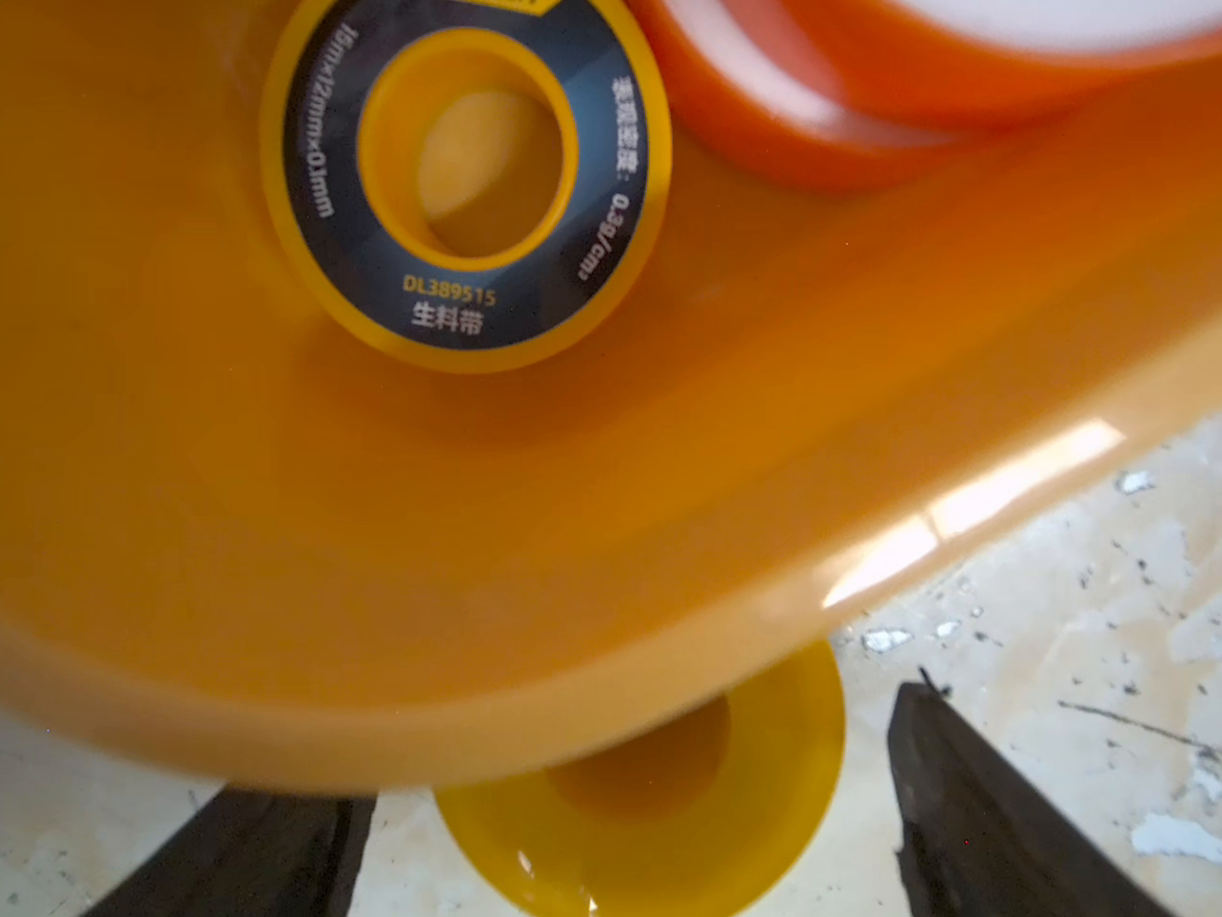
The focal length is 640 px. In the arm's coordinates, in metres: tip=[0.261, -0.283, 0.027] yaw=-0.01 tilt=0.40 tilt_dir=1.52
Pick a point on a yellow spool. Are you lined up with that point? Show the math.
Yellow spool: pixel (647, 856)
Going straight down, the gripper lands at: (619, 730)
Error right in the image ~ 0.004 m
Error up in the image ~ -0.012 m
Image right, in the arm's axes = (cos(yaw), sin(yaw)) = (cos(-0.01), sin(-0.01)) = (1.000, -0.010)
Image up, in the arm's axes = (-sin(yaw), cos(yaw)) = (0.010, 1.000)
Move = error right * image right + error up * image up = 0.004 * (1.000, -0.010) + (-0.012) * (0.010, 1.000) = (0.004, -0.012) m
Goal = tip + move = (0.261, -0.283) + (0.004, -0.012) = (0.265, -0.295) m
Distance to move = sqrt(0.004**2 + (-0.012)**2) = 0.013 m
Lined up (within 0.02 m)? 0.013 < 0.02, so yes
